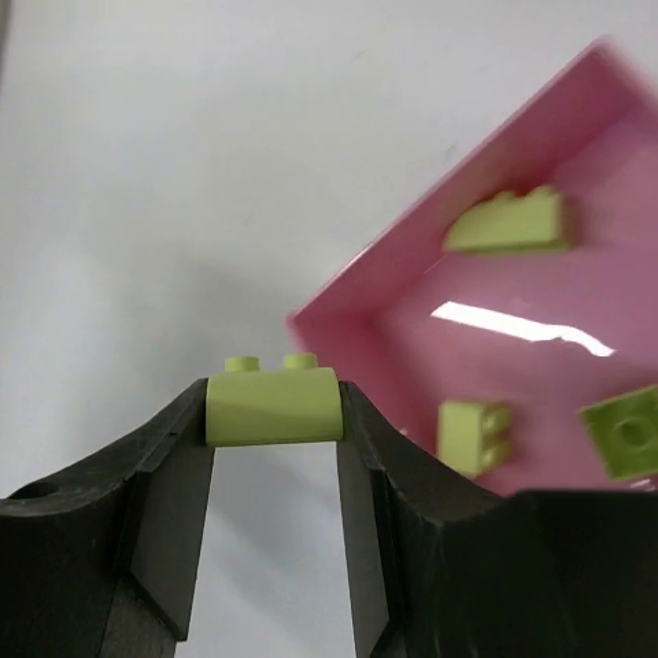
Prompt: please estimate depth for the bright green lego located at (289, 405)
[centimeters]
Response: About 12.9 centimeters from the camera.

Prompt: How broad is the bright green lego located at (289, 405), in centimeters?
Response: About 1.7 centimeters, judging by the image.

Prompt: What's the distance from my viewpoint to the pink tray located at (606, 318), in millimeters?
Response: It's roughly 238 millimeters from the lens.

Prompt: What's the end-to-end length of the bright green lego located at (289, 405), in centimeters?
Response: 3.2 centimeters.

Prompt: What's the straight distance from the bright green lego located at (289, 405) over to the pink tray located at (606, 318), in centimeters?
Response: Roughly 17.8 centimeters.

